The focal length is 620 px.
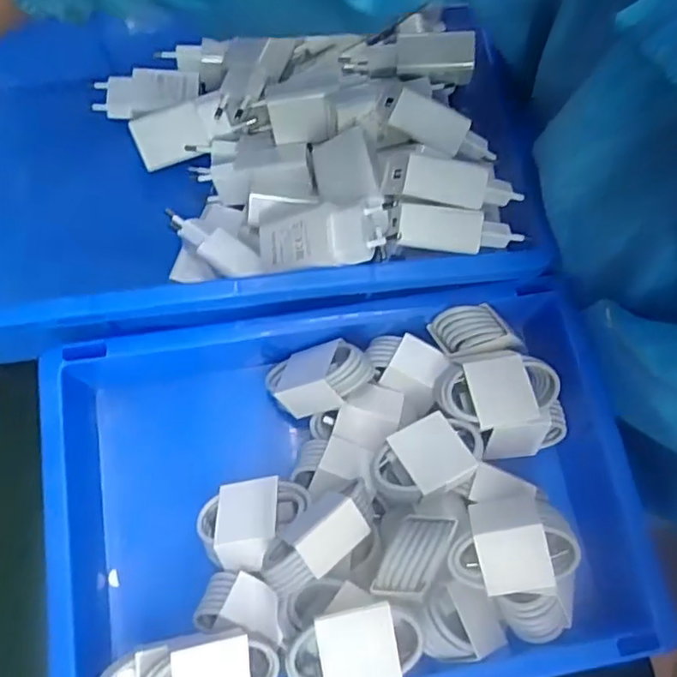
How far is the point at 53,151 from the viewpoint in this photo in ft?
1.455

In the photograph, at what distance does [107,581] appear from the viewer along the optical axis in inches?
13.91

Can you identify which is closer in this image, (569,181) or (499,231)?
(569,181)

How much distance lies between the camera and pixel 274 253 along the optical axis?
353mm

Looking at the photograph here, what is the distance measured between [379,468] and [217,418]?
4.44 inches

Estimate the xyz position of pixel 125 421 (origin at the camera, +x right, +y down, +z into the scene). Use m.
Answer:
(-0.131, 0.051, 0.382)

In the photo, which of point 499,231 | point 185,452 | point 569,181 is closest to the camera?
point 569,181

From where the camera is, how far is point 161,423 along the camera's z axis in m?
0.386

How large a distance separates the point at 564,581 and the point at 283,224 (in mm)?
242

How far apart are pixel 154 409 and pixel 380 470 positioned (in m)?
0.148

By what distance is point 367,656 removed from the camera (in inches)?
11.26

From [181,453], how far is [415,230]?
19.5 cm

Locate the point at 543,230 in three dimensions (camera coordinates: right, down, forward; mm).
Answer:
(115, -61, 351)

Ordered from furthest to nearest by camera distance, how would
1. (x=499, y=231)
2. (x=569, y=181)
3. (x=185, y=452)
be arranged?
(x=185, y=452) → (x=499, y=231) → (x=569, y=181)

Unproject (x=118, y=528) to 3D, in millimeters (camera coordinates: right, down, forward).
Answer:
(-129, 111, 365)

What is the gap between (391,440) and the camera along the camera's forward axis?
1.117 ft

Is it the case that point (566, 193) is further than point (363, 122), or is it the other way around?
point (363, 122)

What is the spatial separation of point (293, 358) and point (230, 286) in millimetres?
73

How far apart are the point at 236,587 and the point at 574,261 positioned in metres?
0.251

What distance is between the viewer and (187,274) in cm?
39.8

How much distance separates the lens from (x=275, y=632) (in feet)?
1.045

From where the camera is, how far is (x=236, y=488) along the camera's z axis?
35.4cm

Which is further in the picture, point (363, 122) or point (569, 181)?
point (363, 122)
